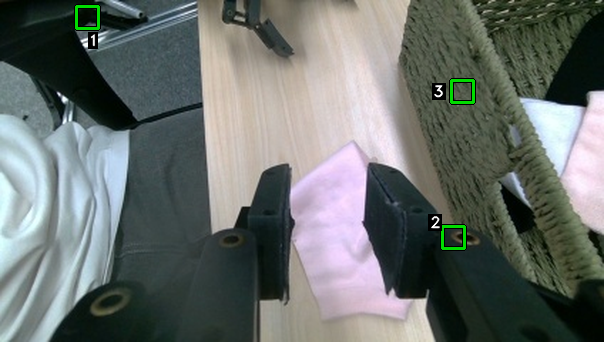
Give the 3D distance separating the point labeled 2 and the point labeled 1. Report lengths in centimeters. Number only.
45.7
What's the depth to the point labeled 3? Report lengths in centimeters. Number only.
17.7
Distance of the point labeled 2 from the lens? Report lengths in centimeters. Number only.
7.0
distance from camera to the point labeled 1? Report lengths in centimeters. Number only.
36.5
